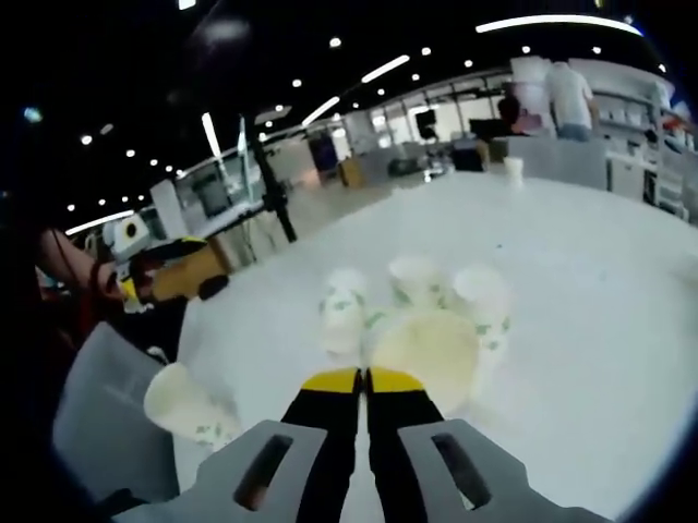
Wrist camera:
Say the depth of the cream paper cup near (x=429, y=348).
A: 0.078 m B: 0.259 m C: 0.174 m D: 0.116 m
D: 0.116 m

Camera distance of the lone cup near (x=188, y=408)?
A: 0.512 m B: 0.257 m C: 0.129 m
C: 0.129 m

what is distance of point (x=300, y=286) to the camera
A: 0.220 m B: 0.426 m C: 0.113 m
B: 0.426 m

Give the depth of point (x=350, y=272) relative to the camera.
A: 0.474 m B: 0.173 m C: 0.286 m
C: 0.286 m

Point (x=218, y=388) vs point (x=209, y=119): is the first one farther from the camera?
A: No B: Yes
A: No

What depth does the camera see point (x=181, y=207) at?
A: 5.103 m B: 2.686 m
A: 5.103 m

I'm trying to tell which is farther from the camera, point (x=235, y=391) or point (x=277, y=104).
A: point (x=235, y=391) B: point (x=277, y=104)
B: point (x=277, y=104)

